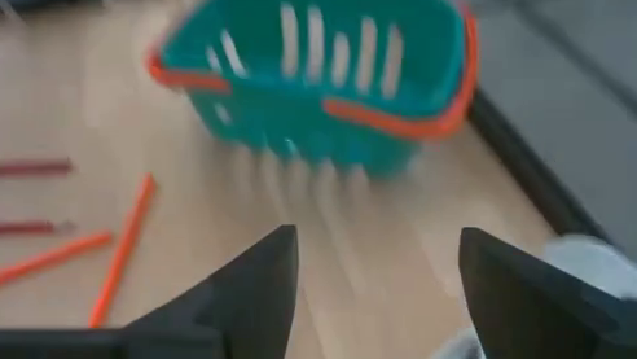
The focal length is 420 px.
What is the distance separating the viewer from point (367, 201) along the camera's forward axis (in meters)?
0.335

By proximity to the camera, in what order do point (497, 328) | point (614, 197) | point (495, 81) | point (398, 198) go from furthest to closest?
point (495, 81) > point (614, 197) > point (398, 198) > point (497, 328)

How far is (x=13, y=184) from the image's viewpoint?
36.5cm

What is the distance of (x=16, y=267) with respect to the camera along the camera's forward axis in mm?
314

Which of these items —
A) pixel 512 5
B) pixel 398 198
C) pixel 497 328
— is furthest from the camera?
pixel 512 5

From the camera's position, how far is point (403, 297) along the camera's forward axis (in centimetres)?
28.6

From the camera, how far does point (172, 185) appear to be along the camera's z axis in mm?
356

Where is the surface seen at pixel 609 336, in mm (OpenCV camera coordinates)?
(41, 22, 57)

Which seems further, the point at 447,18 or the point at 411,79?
the point at 411,79

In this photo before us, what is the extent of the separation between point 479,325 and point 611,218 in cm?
140.2

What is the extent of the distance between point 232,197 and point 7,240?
0.568 ft

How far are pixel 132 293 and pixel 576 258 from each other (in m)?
0.283

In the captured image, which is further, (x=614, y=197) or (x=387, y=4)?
(x=614, y=197)

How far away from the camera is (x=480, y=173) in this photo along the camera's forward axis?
0.345 metres

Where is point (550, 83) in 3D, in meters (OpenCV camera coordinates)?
(0.890, -0.367, 1.578)

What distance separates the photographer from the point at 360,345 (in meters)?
0.268

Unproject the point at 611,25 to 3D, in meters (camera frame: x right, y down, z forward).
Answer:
(1.274, -0.670, 1.776)

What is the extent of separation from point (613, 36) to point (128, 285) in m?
2.094

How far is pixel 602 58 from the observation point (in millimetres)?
1649

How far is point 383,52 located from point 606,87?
5.125 ft

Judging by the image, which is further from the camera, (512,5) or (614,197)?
(512,5)

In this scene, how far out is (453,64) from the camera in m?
0.299

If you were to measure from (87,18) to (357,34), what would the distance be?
1.121ft
